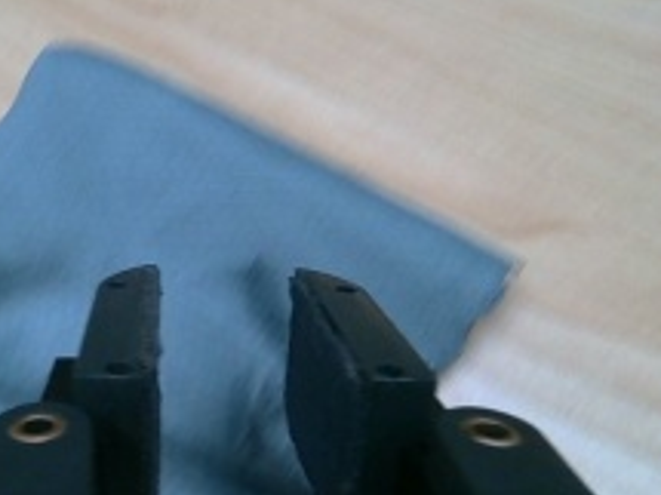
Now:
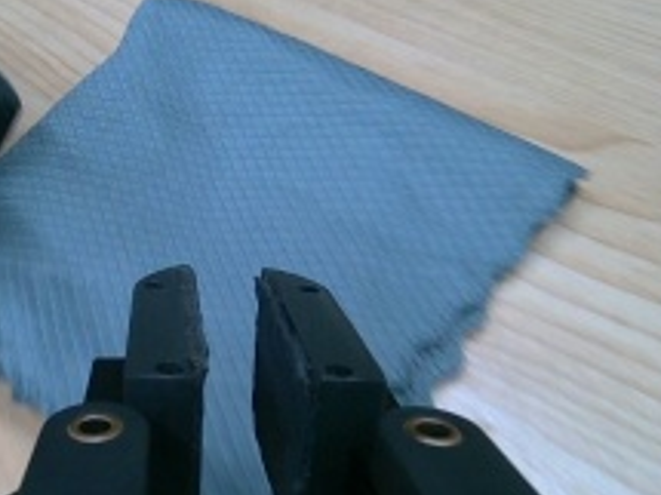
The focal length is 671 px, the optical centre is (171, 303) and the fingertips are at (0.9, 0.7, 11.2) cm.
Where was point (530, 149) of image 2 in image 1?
[460, 238]
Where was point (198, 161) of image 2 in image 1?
[107, 239]
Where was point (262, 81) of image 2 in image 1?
[170, 153]
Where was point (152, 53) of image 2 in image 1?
[49, 117]
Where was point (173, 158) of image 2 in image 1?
[79, 237]
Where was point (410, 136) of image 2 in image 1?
[332, 219]
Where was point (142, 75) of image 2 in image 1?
[40, 142]
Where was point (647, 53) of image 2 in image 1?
[589, 120]
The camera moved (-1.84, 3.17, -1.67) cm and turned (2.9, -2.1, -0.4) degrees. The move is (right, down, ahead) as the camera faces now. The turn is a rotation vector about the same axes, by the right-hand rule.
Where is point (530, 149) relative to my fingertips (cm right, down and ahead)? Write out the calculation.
Same point in image 1: (460, 238)
Lens distortion: small
Corrected for the turn = (460, 238) rotated by (-2.9, 2.1, 0.4) degrees = (489, 273)
Shift in y = 273 − 149 = 124 px
Pixels from centre = 273 − 303 = -30 px
Depth = (focal length × move down − pixels from centre × move ahead) / shift = (671 × 3.17 − (-30) × (-1.67)) / 124 = (2127.07 − 50.1) / 124 = 2076.97 / 124 = 16.7 cm
Right of the camera = (x − centre x) × depth / focal length = (530 − 171) × 16.7 / 671 = 8.9 cm
Down from the camera = (y − centre y) × depth / focal length = (149 − 303) × 16.7 / 671 = -3.8 cm
Offset = (right, down, depth) − fingertips = (8.9, -3.8, 16.7) − (0.9, 0.7, 11.2) = (8.0, -4.5, 5.5) cm
Between the fingers? no
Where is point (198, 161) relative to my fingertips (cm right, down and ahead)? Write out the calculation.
Same point in image 1: (107, 239)
Lens distortion: small
Corrected for the turn = (107, 239) rotated by (-2.9, 2.1, 0.4) degrees = (132, 273)
Shift in y = 273 − 161 = 112 px
Pixels from centre = 273 − 303 = -30 px
Depth = (focal length × move down − pixels from centre × move ahead) / shift = (671 × 3.17 − (-30) × (-1.67)) / 112 = (2127.07 − 50.1) / 112 = 2076.97 / 112 = 18.5 cm
Right of the camera = (x − centre x) × depth / focal length = (198 − 171) × 18.5 / 671 = 0.7 cm
Down from the camera = (y − centre y) × depth / focal length = (161 − 303) × 18.5 / 671 = -3.9 cm
Offset = (right, down, depth) − fingertips = (0.7, -3.9, 18.5) − (0.9, 0.7, 11.2) = (-0.2, -4.6, 7.3) cm
Between the fingers? no
